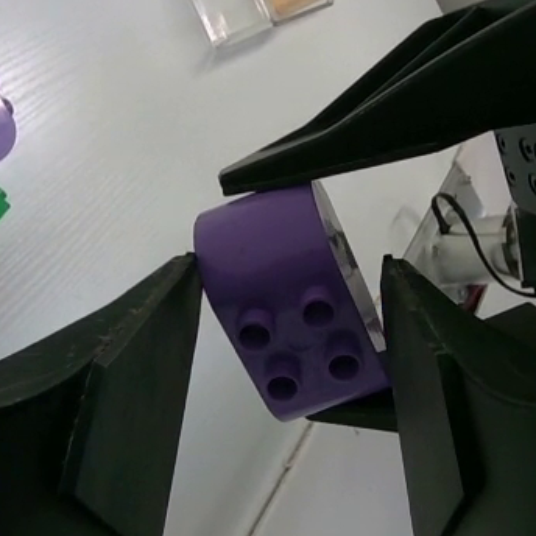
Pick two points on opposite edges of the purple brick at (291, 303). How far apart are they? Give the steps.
Real size ≈ 5.8 cm
Edges: (248, 195), (333, 407)
Apparent size = √((333 - 248)² + (407 - 195)²) = 228 px
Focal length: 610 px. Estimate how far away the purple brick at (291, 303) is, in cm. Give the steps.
Depth = focal length × real size / apparent size = 610 × 5.8 / 228 = 15.5 cm
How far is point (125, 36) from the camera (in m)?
0.40
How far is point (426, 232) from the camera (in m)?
0.62
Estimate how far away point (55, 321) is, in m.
0.34
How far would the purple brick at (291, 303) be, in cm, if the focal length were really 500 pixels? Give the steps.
Depth = focal length × real size / apparent size = 500 × 5.8 / 228 = 12.7 cm
